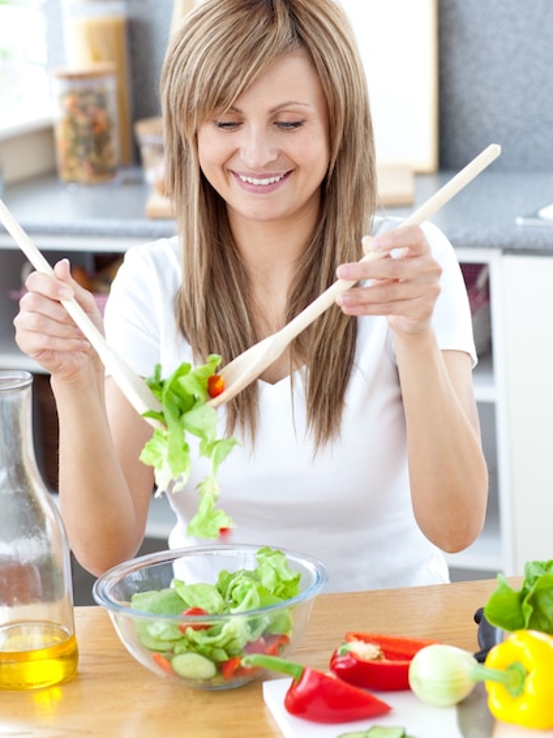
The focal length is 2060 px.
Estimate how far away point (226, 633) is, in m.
1.611
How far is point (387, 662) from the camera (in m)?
1.601
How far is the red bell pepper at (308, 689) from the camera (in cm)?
155.6
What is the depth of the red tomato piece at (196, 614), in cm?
157.8
